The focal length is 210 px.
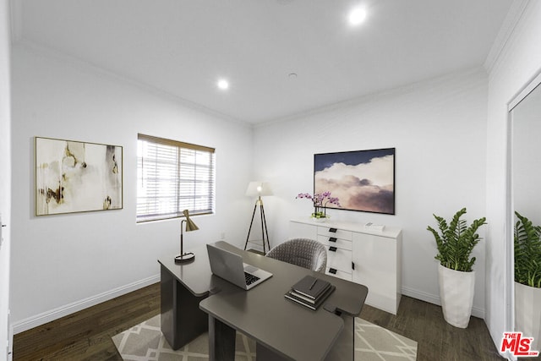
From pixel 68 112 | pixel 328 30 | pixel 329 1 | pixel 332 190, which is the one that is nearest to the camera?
pixel 329 1

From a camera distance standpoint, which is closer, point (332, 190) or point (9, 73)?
point (9, 73)

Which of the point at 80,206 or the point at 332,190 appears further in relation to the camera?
the point at 332,190

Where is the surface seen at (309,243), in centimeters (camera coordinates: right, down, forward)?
(38, 60, 204)

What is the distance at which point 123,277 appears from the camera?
256 cm

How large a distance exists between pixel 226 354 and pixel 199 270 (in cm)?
56

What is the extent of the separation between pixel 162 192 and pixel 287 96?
224 cm

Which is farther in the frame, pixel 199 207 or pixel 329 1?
pixel 199 207

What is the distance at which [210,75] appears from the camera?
244 centimetres

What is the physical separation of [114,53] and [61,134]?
956 millimetres

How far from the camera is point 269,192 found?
3.82 m

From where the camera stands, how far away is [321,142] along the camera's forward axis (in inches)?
134

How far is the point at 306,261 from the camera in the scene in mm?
1995

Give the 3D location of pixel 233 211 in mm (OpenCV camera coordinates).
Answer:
(-694, 590, 3994)

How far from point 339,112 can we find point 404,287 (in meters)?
2.49

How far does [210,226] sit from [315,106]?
261cm

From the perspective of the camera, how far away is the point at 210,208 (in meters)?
3.71

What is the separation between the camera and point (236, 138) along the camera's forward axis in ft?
13.3

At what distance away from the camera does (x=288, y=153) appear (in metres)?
3.84

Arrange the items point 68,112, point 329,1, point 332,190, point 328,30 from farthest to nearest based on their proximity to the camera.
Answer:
point 332,190 → point 68,112 → point 328,30 → point 329,1

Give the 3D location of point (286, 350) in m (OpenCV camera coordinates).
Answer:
(0.07, 0.69, 0.85)

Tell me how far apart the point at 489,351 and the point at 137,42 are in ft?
13.2

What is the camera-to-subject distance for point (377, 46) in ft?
6.19
